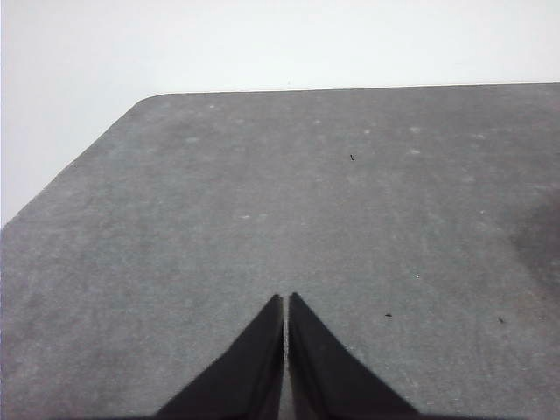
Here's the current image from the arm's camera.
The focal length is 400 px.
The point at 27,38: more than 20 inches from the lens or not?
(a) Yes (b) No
(a)
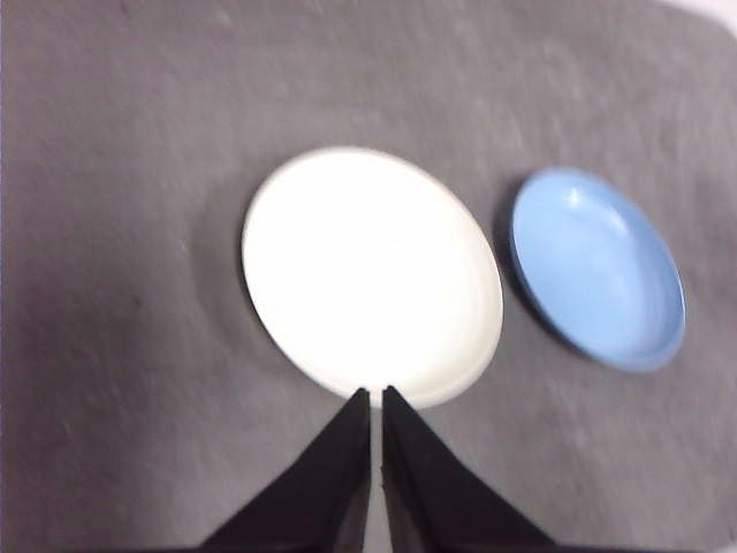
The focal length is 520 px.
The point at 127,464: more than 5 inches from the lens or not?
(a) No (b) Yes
(b)
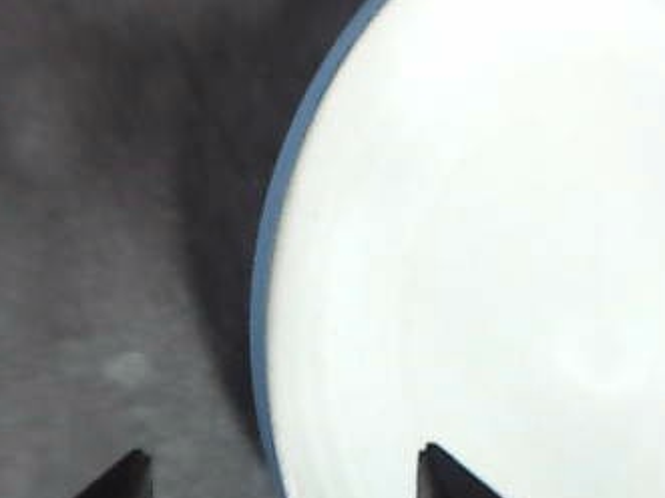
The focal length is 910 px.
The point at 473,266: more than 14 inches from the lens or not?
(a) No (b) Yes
(a)
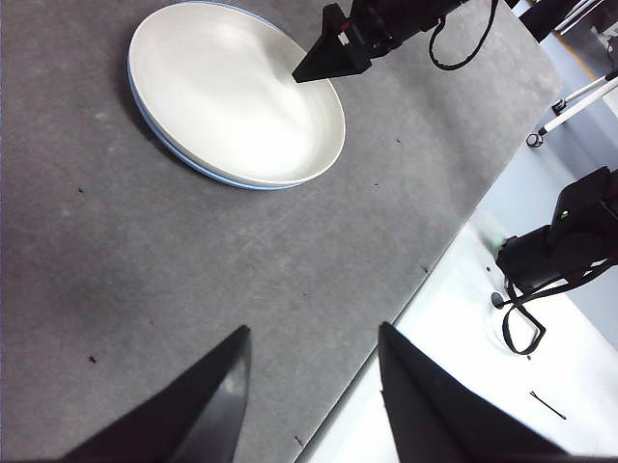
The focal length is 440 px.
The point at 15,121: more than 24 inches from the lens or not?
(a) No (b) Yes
(a)
